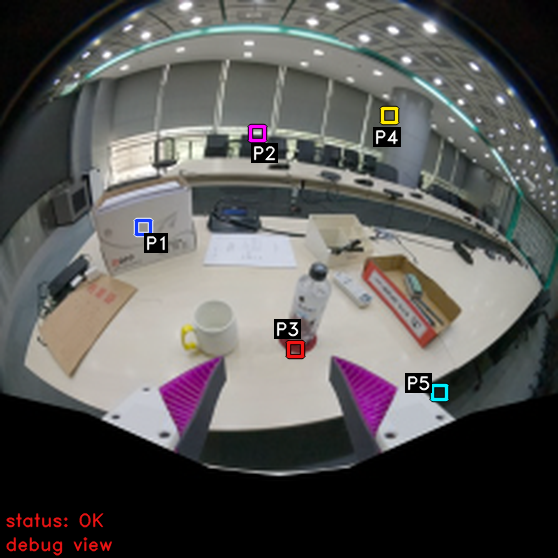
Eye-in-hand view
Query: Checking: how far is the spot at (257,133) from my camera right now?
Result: It's roughly 4.21 metres from the lens.
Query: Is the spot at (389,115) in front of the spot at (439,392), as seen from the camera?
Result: No.
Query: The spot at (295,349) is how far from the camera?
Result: Depth: 0.45 metres.
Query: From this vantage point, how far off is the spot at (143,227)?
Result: Somewhere near 0.53 metres.
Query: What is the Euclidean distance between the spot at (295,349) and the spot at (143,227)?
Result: Close to 0.53 metres.
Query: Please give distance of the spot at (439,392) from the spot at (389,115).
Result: Around 5.17 metres.
